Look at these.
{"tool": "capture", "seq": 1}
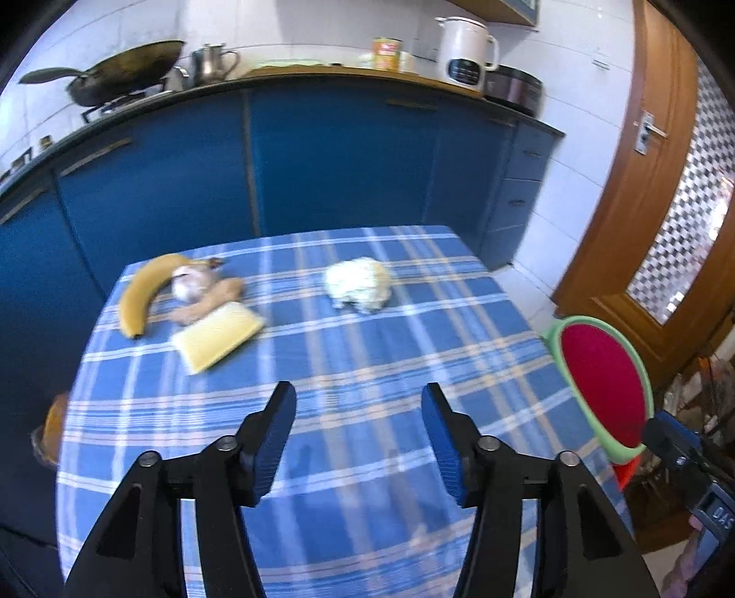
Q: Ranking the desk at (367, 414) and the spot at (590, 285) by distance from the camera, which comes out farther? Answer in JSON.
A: {"result": "spot at (590, 285)"}
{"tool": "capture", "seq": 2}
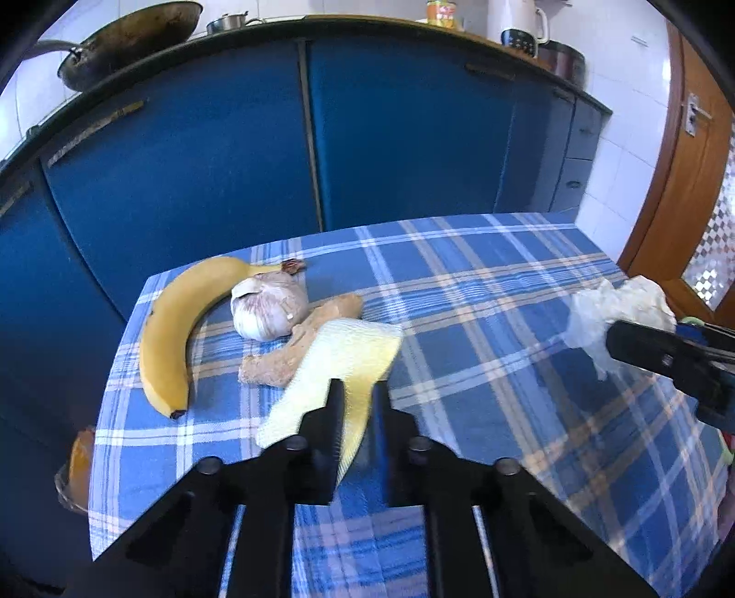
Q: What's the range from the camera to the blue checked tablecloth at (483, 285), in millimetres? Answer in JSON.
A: {"result_mm": 216}
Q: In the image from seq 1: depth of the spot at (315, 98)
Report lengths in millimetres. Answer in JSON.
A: {"result_mm": 413}
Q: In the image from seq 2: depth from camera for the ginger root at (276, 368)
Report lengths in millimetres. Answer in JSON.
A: {"result_mm": 157}
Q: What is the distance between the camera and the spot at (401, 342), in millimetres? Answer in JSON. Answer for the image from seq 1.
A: {"result_mm": 277}
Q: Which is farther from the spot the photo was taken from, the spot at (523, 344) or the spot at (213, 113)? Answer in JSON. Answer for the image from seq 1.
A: {"result": "spot at (213, 113)"}
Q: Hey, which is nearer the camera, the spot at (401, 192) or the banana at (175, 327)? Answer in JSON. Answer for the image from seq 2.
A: {"result": "banana at (175, 327)"}
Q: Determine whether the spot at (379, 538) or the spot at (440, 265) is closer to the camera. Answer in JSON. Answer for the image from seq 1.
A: {"result": "spot at (379, 538)"}
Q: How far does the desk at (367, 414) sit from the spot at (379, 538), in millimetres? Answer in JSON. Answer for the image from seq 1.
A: {"result_mm": 102}
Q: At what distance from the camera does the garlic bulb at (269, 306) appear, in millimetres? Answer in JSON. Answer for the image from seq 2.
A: {"result_mm": 172}
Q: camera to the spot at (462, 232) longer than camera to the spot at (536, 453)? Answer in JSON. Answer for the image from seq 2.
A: {"result": true}
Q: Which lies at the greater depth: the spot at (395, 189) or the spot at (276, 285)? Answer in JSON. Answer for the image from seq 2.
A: {"result": "spot at (395, 189)"}
